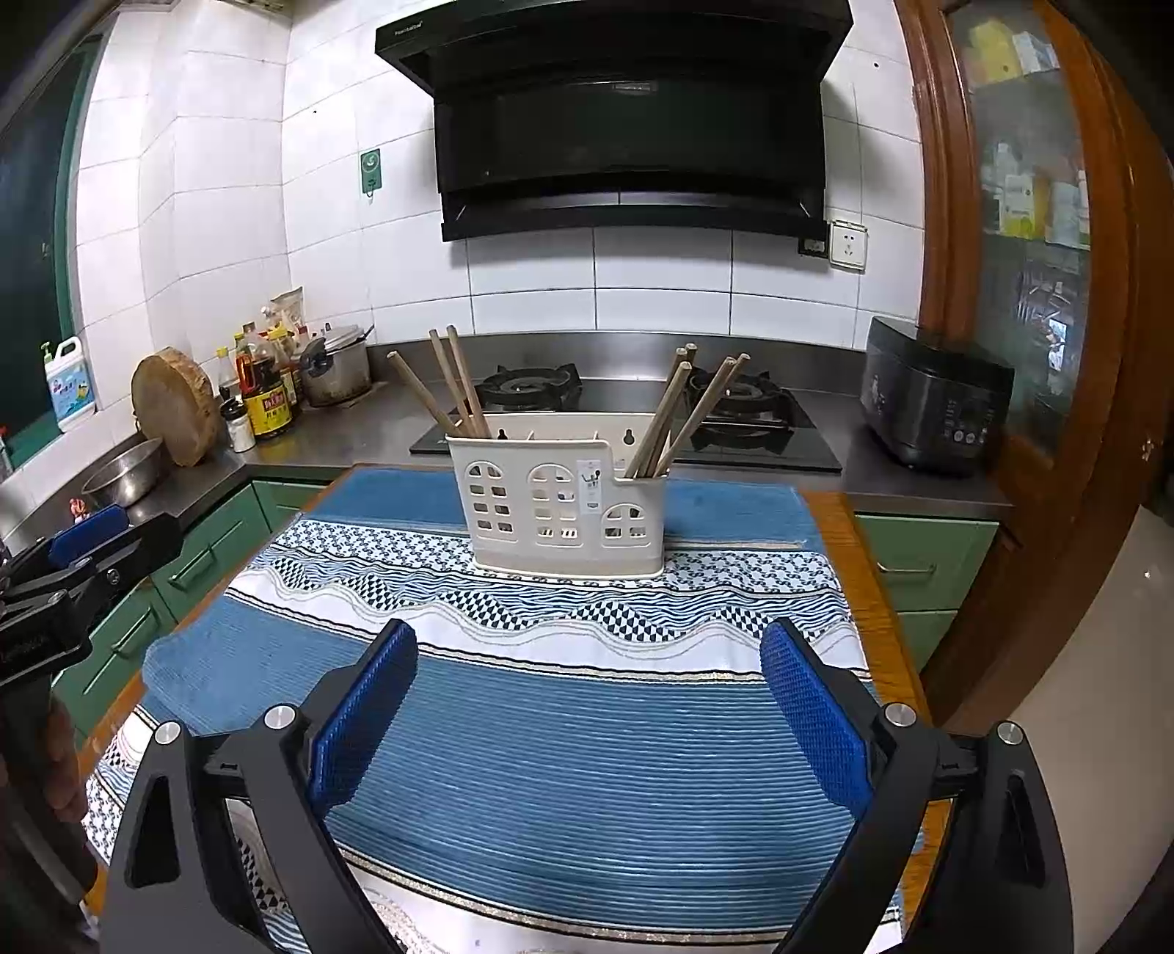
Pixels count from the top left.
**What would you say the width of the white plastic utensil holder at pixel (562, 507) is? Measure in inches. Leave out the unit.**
7.3

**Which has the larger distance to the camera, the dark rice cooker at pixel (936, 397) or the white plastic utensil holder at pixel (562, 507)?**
dark rice cooker

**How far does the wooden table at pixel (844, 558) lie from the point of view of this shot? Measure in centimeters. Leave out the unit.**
43.7

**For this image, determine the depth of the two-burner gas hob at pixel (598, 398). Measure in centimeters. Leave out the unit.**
97.2

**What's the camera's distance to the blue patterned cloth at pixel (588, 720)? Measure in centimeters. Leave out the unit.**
29.5

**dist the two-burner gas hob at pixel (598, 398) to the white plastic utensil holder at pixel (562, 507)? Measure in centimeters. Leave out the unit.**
62.2

